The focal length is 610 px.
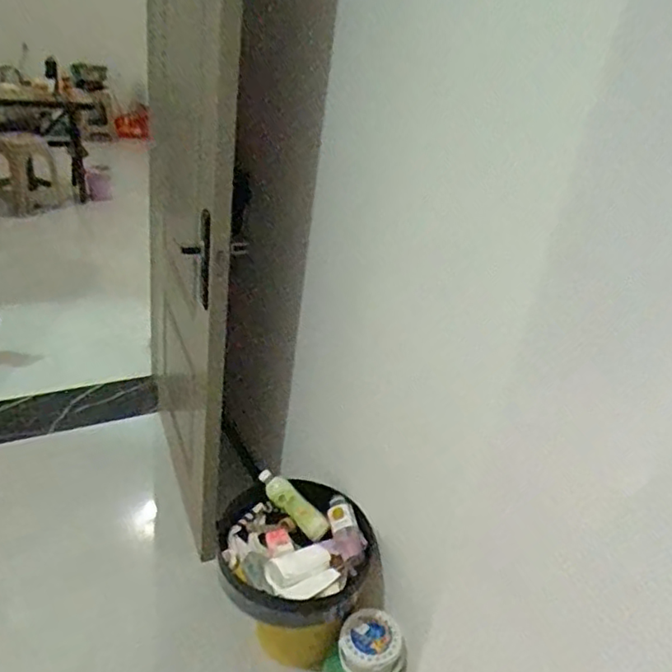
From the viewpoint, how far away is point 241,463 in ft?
5.44

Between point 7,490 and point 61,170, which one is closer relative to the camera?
point 7,490

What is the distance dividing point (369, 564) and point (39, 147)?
1709mm

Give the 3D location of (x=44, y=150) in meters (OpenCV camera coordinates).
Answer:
(-0.982, -0.625, 2.048)

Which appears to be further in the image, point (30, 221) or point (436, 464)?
point (30, 221)

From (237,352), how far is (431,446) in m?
0.67

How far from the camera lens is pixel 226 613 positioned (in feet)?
4.81

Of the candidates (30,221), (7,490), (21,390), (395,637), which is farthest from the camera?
(30,221)

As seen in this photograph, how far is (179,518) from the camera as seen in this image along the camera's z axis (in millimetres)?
1686

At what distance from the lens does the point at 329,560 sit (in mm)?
1246

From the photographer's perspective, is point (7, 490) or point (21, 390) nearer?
point (7, 490)

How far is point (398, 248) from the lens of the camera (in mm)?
1564

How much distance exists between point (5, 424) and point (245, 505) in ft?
2.71

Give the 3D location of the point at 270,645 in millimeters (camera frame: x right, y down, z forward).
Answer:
(-146, 690, 1359)

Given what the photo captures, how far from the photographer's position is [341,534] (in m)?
1.32

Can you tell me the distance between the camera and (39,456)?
1676mm

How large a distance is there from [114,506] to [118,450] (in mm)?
167

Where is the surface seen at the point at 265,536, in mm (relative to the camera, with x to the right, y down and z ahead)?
(-153, 435, 1320)

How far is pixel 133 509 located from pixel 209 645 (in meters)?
0.43

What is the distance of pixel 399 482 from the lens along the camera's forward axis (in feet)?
6.07

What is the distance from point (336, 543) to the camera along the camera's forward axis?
1.31 m

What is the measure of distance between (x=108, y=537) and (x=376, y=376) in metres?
0.86

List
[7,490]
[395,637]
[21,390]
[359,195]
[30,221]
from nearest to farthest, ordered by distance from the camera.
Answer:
1. [395,637]
2. [359,195]
3. [7,490]
4. [21,390]
5. [30,221]
